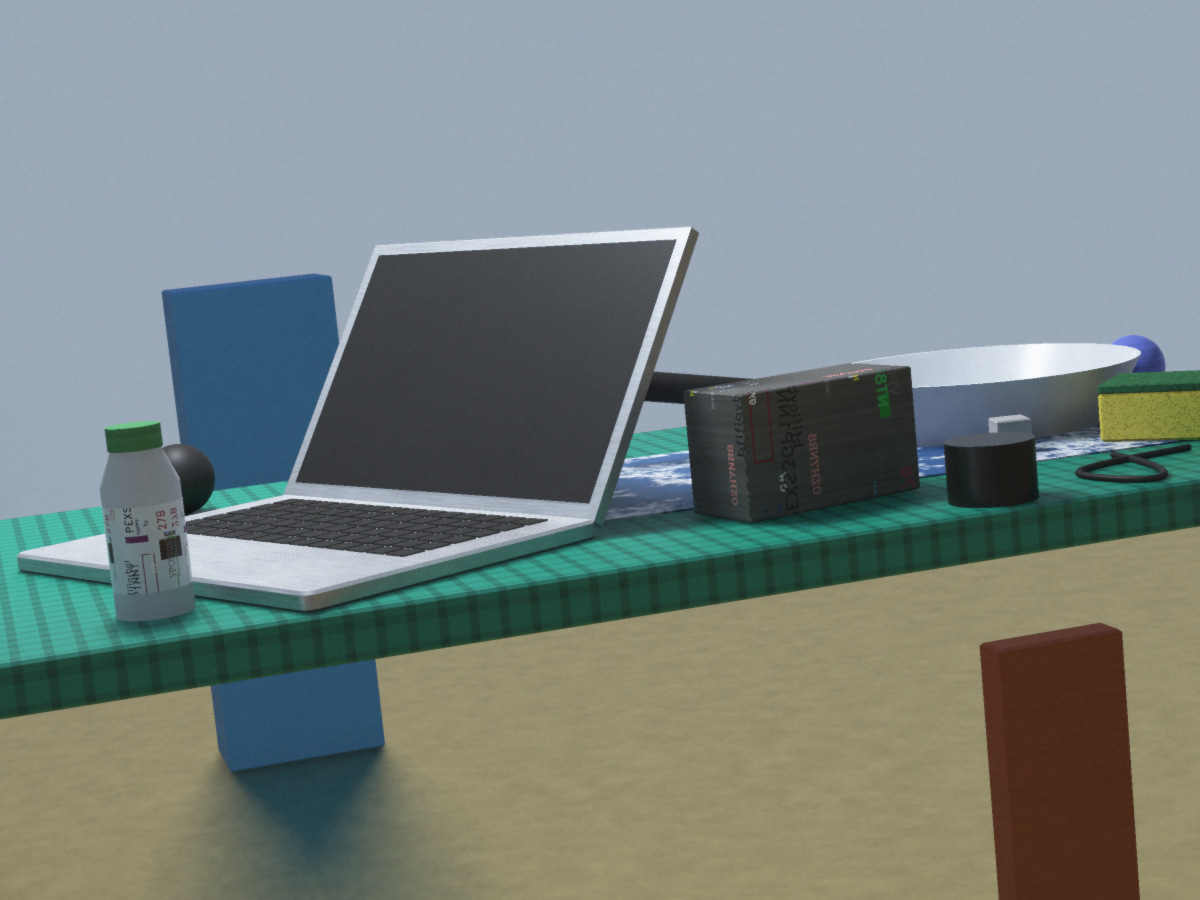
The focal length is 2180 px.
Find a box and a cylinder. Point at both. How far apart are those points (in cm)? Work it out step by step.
Box: at (801, 441), depth ~ 130.7 cm
Cylinder: at (991, 470), depth ~ 127.1 cm
Offset across the image ~ 10.9 cm
Depth offset = 130.7 - 127.1 = 3.6 cm
Straight-line distance = sqrt(offset across the image**2 + depth offset**2) = sqrt(10.9**2 + 3.6**2) = 11.5 cm
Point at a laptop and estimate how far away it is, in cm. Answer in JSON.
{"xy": [448, 422], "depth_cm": 143.1}
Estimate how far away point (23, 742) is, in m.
4.828
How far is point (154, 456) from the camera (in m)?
1.185
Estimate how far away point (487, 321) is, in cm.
144.7
